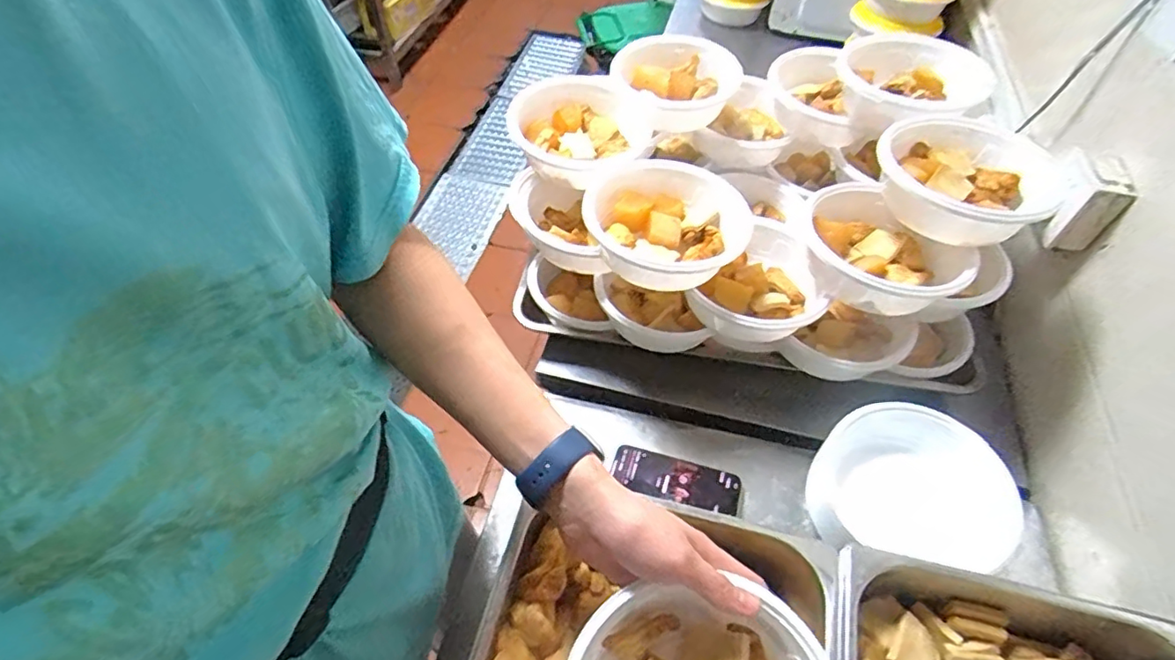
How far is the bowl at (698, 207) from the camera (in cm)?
62.2
